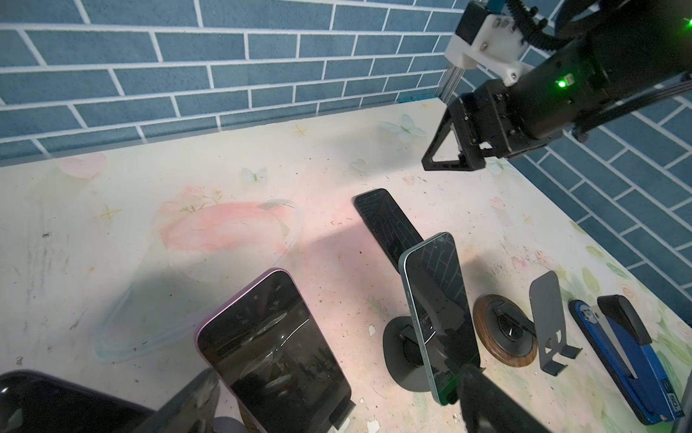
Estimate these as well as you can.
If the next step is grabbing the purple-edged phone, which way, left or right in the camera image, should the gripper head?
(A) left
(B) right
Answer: A
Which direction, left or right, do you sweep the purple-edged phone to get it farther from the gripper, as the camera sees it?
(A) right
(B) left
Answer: B
